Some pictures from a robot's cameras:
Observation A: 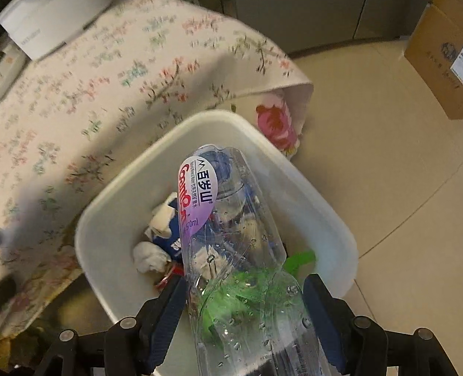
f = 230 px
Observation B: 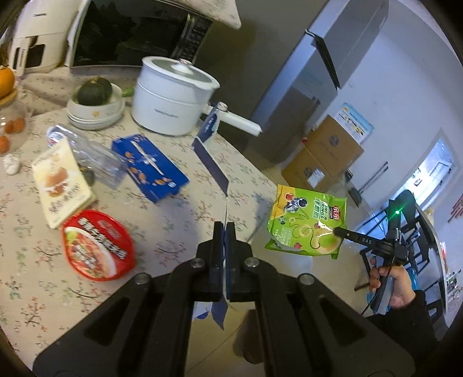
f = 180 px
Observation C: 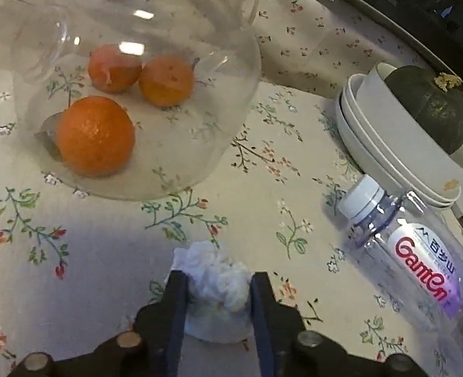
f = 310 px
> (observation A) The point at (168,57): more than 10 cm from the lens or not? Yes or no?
yes
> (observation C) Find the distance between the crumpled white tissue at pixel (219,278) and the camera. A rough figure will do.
11 cm
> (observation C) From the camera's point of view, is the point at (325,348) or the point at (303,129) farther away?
the point at (303,129)
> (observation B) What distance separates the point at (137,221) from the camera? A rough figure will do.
26 cm
